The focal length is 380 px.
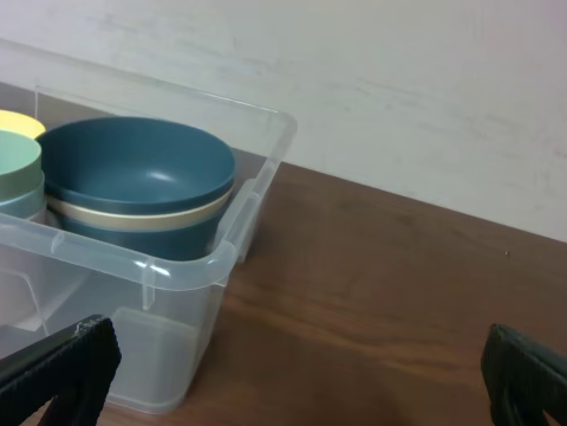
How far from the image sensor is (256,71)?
0.557 meters

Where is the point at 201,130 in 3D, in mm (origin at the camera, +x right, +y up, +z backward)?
(-81, 81, -382)

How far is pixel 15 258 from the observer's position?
0.182 meters

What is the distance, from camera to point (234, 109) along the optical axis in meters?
0.390

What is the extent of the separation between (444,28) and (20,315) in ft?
1.746

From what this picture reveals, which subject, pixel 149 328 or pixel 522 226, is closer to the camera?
pixel 149 328

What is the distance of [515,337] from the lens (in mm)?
80

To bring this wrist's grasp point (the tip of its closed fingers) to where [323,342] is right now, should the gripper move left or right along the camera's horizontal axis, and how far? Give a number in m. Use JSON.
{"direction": "right", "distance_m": 0.031}

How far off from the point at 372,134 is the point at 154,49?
0.352m

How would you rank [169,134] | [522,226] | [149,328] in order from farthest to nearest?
1. [522,226]
2. [169,134]
3. [149,328]

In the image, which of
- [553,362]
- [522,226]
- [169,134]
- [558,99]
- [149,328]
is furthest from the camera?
[522,226]

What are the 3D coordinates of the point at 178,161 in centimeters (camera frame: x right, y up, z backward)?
(-10.7, 5.3, -39.7)

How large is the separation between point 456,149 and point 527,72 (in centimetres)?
12.9

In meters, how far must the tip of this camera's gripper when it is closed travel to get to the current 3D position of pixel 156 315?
0.110

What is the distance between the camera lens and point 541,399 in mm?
72

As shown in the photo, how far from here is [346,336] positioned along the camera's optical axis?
13.17 inches

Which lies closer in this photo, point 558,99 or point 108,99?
point 108,99

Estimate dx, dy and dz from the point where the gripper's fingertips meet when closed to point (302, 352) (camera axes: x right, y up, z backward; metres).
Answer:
(0.014, -0.079, -0.217)

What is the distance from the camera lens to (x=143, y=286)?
173mm

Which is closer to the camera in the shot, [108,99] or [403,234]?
[108,99]

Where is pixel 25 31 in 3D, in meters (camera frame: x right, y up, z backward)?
(-0.413, 0.290, -0.619)

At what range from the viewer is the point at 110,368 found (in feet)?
0.310

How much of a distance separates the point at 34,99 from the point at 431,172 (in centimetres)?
52.7

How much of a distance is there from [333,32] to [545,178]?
36.8cm

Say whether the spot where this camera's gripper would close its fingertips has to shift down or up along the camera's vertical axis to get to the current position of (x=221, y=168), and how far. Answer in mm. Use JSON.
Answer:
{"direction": "up", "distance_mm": 77}

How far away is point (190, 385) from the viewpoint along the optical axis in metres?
0.269

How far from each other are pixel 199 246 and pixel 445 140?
0.412m
